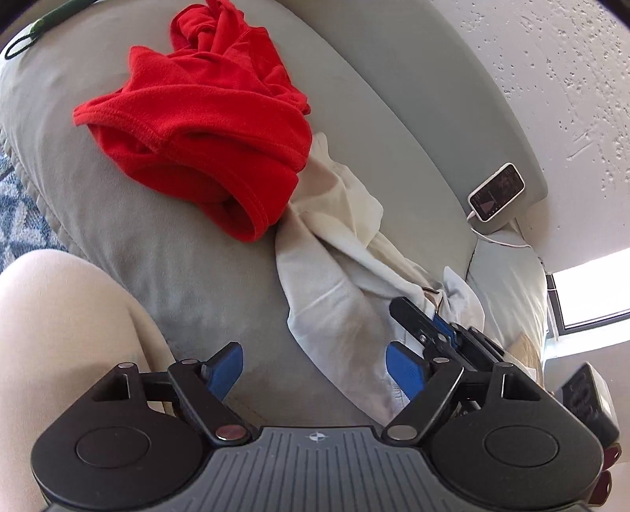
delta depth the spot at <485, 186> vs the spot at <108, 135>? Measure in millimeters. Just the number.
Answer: 472
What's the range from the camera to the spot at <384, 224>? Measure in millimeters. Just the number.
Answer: 383
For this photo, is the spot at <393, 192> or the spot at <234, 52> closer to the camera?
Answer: spot at <234, 52>
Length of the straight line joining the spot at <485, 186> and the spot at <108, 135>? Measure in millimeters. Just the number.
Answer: 723
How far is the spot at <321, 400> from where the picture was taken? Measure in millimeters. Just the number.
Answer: 231
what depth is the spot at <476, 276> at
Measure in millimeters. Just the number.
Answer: 569
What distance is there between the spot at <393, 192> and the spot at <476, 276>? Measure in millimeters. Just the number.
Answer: 294
